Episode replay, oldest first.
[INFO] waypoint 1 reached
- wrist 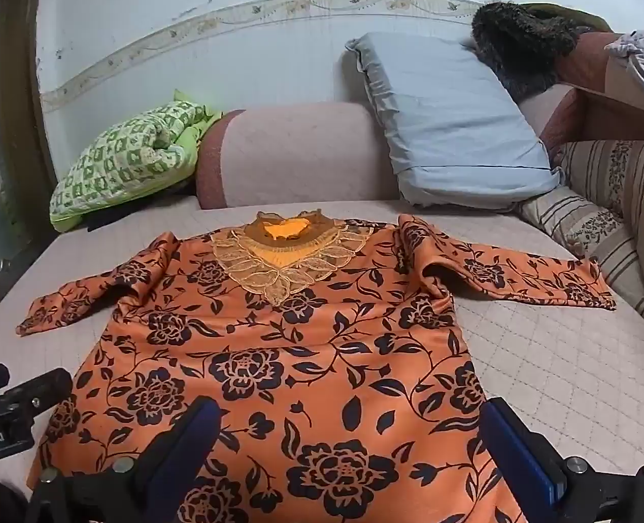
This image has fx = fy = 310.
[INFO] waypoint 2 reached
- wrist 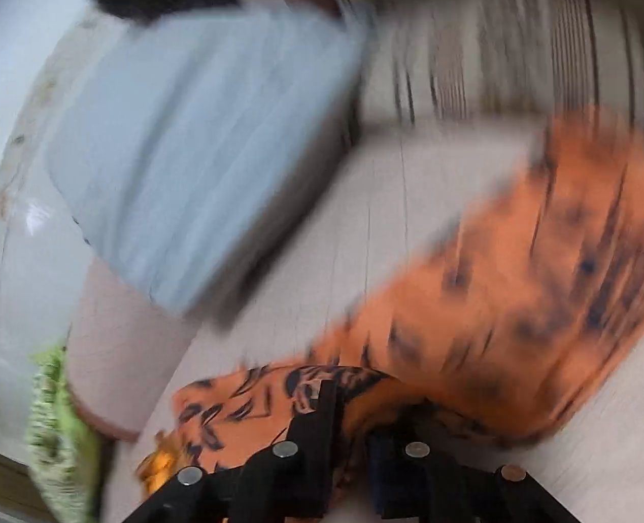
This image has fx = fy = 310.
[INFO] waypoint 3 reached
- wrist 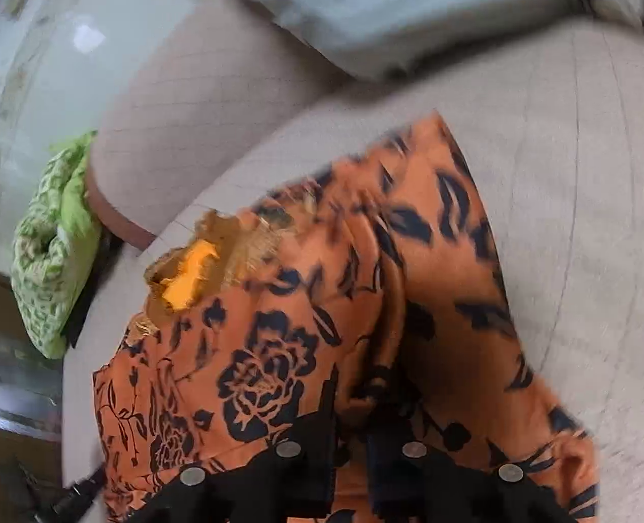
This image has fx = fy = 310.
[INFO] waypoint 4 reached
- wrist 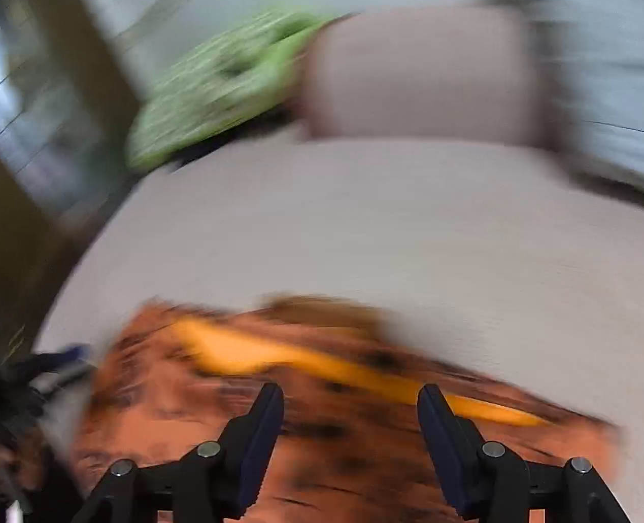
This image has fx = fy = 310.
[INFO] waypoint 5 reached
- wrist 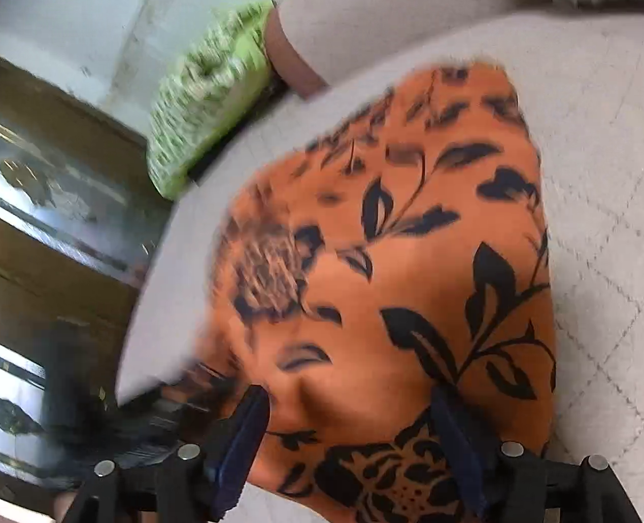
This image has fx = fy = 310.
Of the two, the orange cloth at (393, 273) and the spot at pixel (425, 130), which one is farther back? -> spot at pixel (425, 130)
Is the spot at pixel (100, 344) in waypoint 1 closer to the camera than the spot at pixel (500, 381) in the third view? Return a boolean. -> False
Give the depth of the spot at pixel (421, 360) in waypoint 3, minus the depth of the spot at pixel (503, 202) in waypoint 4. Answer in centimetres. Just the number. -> -20.8
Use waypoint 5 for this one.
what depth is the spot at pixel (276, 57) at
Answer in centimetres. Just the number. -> 48.5
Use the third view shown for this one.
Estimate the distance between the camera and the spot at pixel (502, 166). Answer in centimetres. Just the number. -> 15.0
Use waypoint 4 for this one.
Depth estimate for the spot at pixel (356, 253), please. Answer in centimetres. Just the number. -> 33.2
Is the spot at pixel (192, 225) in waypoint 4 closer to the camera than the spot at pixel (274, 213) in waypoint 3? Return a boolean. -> False
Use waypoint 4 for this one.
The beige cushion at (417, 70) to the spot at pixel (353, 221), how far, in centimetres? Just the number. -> 26.0
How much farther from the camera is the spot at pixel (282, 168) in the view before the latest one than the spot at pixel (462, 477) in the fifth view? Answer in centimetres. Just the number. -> 45.5
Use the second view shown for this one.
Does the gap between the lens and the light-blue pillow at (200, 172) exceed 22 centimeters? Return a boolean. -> True
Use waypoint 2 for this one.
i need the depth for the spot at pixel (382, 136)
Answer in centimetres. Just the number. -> 28.4
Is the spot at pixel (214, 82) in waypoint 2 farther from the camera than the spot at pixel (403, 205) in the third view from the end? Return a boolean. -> True
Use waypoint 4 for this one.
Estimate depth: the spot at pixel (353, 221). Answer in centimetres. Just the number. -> 37.0
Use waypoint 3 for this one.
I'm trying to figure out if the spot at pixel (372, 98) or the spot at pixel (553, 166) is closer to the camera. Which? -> spot at pixel (553, 166)
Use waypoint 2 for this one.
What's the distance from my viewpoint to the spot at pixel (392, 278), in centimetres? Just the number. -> 19.3
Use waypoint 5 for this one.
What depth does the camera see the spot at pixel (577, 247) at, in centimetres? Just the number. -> 9.9
